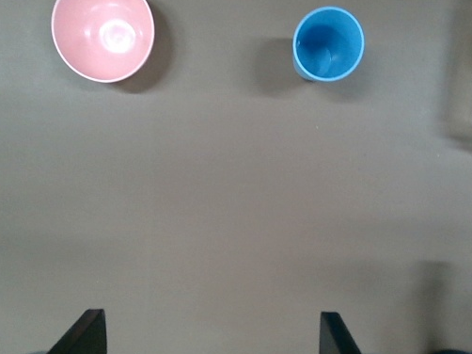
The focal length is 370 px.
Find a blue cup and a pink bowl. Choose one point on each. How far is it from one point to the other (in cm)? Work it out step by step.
Blue cup: at (328, 41), depth ≈ 50.4 cm
Pink bowl: at (102, 23), depth ≈ 52.1 cm
Gap in the image plane ≈ 32.2 cm
Depth gap = 52.1 − 50.4 = 1.7 cm
Straight-line distance = √(gap in the image plane² + depth gap²) = √(32.2² + 1.7²) = 32.2 cm
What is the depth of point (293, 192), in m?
0.563
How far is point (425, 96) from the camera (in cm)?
53.8
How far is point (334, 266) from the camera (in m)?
0.581
